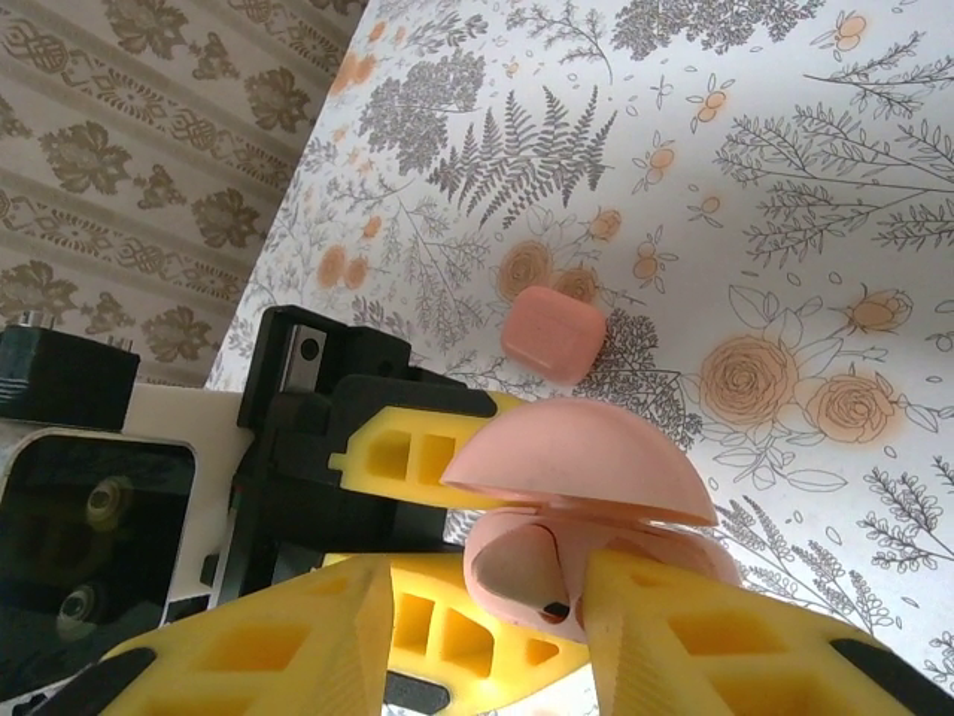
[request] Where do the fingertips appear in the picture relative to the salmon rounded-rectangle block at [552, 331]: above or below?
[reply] The fingertips appear below the salmon rounded-rectangle block at [552, 331] in the picture.
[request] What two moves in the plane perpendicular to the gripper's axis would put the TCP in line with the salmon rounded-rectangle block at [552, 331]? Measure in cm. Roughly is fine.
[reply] Move 4 cm to the right and 4 cm down.
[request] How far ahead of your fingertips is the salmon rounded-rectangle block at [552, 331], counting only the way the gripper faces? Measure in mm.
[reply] 210 mm more.
